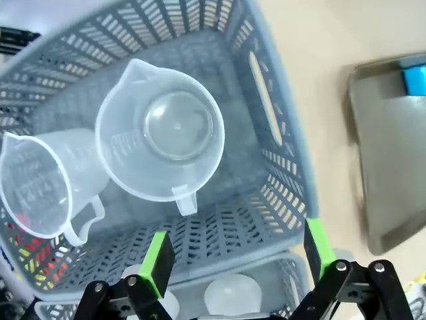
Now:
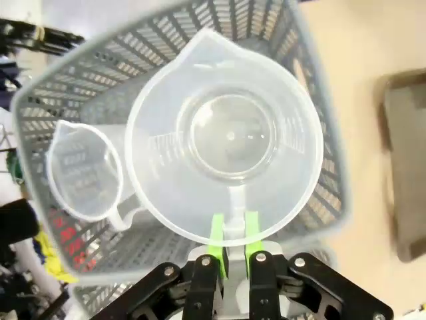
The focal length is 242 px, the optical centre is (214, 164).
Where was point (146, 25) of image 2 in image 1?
[89, 24]
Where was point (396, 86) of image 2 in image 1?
[361, 76]
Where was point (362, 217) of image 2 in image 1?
[329, 212]
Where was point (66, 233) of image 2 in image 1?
[24, 250]
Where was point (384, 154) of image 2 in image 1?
[350, 147]
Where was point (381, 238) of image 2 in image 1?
[350, 231]
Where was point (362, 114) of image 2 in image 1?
[326, 107]
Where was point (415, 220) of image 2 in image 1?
[386, 211]
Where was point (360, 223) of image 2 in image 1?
[327, 218]
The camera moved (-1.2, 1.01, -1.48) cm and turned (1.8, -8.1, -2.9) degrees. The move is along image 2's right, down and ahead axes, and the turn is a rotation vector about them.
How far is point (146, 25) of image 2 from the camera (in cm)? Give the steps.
Match in image 1: (89, 24)
Lens distortion: too large to triangulate
Estimated depth ≈ 17.9 cm
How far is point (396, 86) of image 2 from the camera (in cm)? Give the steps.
Match in image 1: (361, 76)
Lens distortion: too large to triangulate
Estimated depth ≈ 24.9 cm
